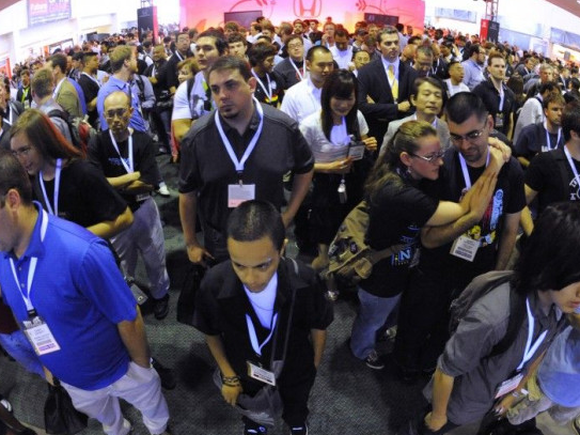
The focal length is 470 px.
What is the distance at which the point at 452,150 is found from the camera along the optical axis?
236 centimetres

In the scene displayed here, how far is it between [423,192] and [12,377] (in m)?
2.78

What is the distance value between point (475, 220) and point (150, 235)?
211cm

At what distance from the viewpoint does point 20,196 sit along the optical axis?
1676 mm

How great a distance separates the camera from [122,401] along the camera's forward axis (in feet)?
9.44

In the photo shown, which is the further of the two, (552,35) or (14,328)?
(552,35)

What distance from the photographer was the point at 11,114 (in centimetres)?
465

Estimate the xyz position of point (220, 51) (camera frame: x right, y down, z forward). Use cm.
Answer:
(-55, -133, 371)

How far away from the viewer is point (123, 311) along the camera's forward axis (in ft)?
6.13

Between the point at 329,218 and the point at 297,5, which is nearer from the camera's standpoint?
the point at 329,218

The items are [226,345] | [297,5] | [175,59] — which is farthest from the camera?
[297,5]

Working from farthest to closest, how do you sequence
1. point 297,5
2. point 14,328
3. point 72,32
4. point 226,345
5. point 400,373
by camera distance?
point 297,5 > point 72,32 > point 400,373 > point 14,328 > point 226,345

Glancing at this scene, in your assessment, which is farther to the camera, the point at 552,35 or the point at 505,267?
the point at 552,35

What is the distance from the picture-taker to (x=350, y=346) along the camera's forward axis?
9.81ft

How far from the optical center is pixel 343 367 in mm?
2974

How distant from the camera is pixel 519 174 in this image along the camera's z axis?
7.46 ft

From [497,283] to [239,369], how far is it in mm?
1130

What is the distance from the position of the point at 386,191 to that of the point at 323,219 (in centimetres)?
133

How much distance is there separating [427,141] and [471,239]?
0.59 m

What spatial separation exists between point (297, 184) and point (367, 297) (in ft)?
2.45

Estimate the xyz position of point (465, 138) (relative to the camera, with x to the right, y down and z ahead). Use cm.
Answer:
(84, -38, 219)

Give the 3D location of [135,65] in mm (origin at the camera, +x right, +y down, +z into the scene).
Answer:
(-1453, -1427, 4392)

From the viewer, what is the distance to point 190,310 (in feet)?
8.39
